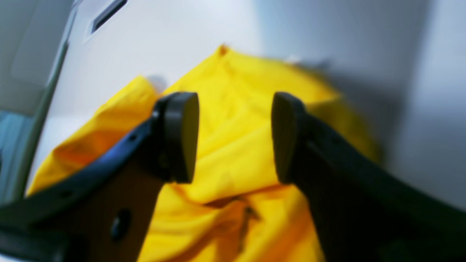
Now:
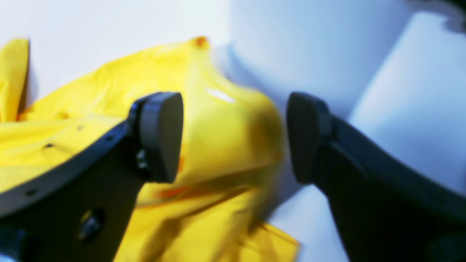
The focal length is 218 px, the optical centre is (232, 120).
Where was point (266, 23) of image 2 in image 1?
[286, 1]
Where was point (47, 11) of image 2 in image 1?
[118, 69]
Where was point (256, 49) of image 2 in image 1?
[281, 27]
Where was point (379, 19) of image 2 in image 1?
out of view
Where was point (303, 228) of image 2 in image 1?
hidden
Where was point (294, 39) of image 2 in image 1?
[318, 1]
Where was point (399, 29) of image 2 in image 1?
out of view
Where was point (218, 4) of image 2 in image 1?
[239, 6]
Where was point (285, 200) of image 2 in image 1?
hidden
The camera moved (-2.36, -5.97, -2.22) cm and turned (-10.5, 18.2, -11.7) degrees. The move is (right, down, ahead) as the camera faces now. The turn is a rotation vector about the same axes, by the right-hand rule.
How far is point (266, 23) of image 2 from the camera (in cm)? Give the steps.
Match in image 1: (286, 1)
Lens distortion: small
Corrected for the turn = (286, 1) rotated by (10.5, -18.2, 11.7) degrees = (247, -42)
Shift in y = -42 - 23 = -65 px
Pixels from centre = -42 - 120 = -162 px
Depth = (focal length · move down - pixels from centre · move ahead) / shift = (218 · (-5.97) - (-162) · (-2.22)) / (-65) = (-1301.46 - 359.64) / (-65) = -1661.1 / (-65) = 25.6 cm
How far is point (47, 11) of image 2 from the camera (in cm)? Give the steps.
Match in image 1: (118, 69)
Lens distortion: small
Corrected for the turn = (118, 69) rotated by (10.5, -18.2, 11.7) degrees = (16, -37)
Shift in y = -37 - 11 = -48 px
Pixels from centre = -37 - 120 = -157 px
Depth = (focal length · move down - pixels from centre · move ahead) / shift = (218 · (-5.97) - (-157) · (-2.22)) / (-48) = (-1301.46 - 348.54) / (-48) = -1650 / (-48) = 34.4 cm
